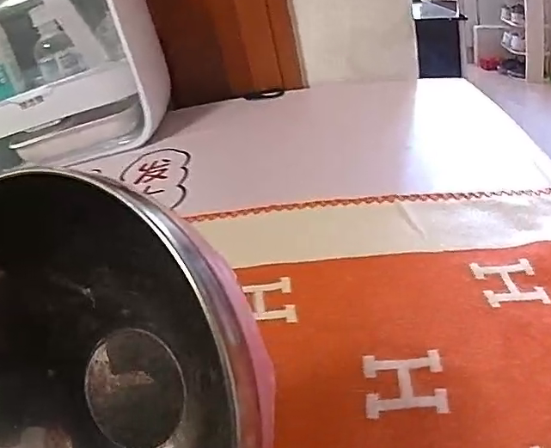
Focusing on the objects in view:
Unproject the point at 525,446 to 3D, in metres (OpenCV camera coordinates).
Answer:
(0.132, 0.104, 0.231)

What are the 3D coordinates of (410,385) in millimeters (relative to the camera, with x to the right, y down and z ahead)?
(76, 86, 275)

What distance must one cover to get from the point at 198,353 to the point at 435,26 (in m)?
2.228

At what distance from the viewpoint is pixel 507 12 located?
272.6 cm

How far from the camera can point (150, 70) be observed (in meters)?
0.611

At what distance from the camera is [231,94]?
72.7 cm

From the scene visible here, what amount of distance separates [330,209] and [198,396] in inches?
12.11

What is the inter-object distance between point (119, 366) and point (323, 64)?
2.048ft

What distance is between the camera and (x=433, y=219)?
40.5 cm

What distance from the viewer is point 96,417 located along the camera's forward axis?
152mm

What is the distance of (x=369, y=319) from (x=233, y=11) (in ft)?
1.633

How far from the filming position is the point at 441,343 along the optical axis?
29.7cm

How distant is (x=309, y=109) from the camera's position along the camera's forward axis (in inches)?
25.18

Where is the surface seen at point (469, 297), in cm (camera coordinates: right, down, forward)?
(12.8, 4.1, 32.8)

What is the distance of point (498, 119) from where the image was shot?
563mm

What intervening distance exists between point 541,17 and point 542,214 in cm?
289.0

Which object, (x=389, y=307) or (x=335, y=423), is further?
(x=389, y=307)

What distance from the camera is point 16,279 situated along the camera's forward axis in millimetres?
147

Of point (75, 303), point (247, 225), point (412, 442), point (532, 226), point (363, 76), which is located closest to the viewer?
point (75, 303)

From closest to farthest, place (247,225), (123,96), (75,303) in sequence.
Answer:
(75,303) < (247,225) < (123,96)

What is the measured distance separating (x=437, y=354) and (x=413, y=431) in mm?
56

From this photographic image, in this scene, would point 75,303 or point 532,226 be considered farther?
point 532,226

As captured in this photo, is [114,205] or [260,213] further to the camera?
[260,213]
